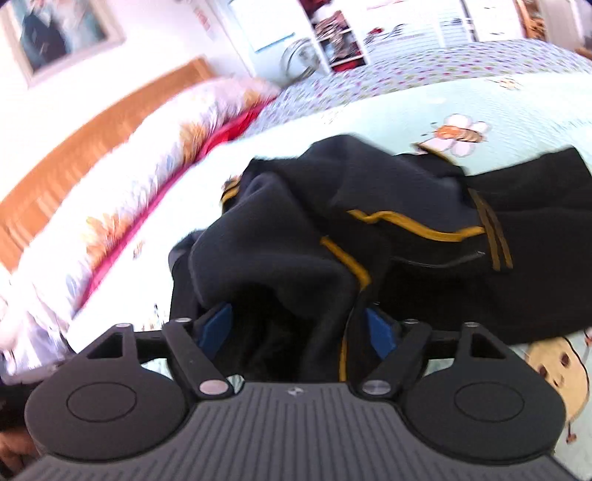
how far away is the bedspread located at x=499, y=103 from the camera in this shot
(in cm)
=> Roughly 45 centimetres.
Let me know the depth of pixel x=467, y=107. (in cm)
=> Roughly 49 centimetres.
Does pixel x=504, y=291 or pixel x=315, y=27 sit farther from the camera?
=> Pixel x=315, y=27.
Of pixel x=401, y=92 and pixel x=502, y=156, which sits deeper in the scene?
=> Pixel x=401, y=92.
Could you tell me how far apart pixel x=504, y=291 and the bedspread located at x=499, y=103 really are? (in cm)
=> Roughly 53 centimetres.
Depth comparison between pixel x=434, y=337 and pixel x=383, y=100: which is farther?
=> Pixel x=383, y=100.
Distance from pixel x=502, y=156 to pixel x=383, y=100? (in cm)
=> Roughly 48 centimetres.
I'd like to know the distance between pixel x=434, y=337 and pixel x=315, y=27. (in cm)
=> Roughly 262 centimetres.
